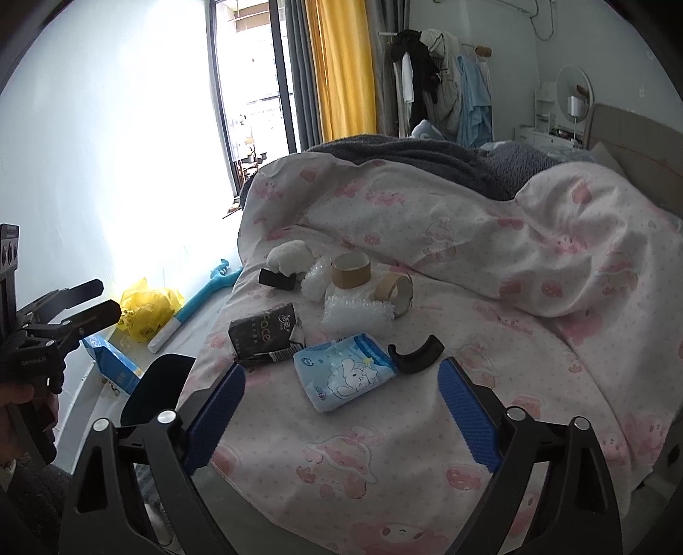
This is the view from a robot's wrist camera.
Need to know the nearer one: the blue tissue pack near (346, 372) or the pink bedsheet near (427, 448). The pink bedsheet
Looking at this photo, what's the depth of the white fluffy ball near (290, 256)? Approximately 31.6 cm
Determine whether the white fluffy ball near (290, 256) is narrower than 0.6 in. Nope
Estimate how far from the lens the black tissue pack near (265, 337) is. Approximately 24.2 cm
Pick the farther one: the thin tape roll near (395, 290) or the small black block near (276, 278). The small black block
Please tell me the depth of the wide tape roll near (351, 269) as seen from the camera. Approximately 27.3 cm
